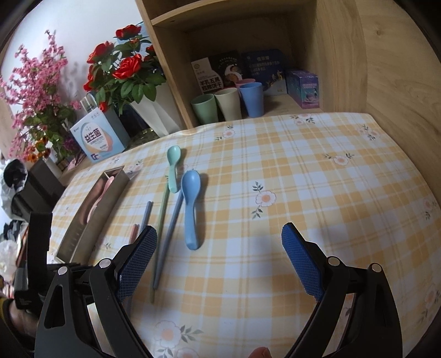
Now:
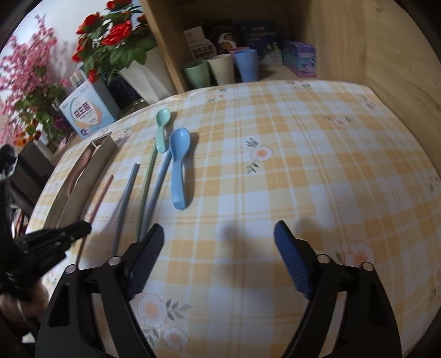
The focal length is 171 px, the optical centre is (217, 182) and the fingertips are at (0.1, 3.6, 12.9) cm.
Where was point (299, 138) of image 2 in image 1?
[301, 181]
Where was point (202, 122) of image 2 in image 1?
[211, 162]
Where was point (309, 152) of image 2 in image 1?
[309, 196]
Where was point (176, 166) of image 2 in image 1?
[188, 209]
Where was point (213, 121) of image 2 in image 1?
[221, 162]
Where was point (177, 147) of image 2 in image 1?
[188, 190]
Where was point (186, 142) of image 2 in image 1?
[196, 185]
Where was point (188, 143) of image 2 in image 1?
[199, 186]
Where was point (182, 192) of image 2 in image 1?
[195, 234]
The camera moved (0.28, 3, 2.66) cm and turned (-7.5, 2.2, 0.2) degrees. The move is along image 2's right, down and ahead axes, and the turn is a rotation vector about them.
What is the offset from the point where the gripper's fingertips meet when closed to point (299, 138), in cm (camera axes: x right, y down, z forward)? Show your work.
In image 1: (301, 181)
Lens distortion: too large to triangulate
Depth by eye: about 22.3 cm
Right of the camera: about 11.9 cm
Down from the camera: about -6.5 cm
From the fingertips = (right, down, depth) - fingertips = (11.9, -6.5, 22.3) - (0.1, 3.6, 12.9) = (11.8, -10.1, 9.4) cm
Between the fingers? no
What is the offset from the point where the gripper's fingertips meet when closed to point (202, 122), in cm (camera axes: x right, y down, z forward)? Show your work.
In image 1: (211, 162)
Lens distortion: too large to triangulate
Depth by eye: about 31.3 cm
Right of the camera: about -2.9 cm
Down from the camera: about -11.7 cm
From the fingertips = (right, down, depth) - fingertips = (-2.9, -11.7, 31.3) - (0.1, 3.6, 12.9) = (-3.0, -15.3, 18.4) cm
Between the fingers? no
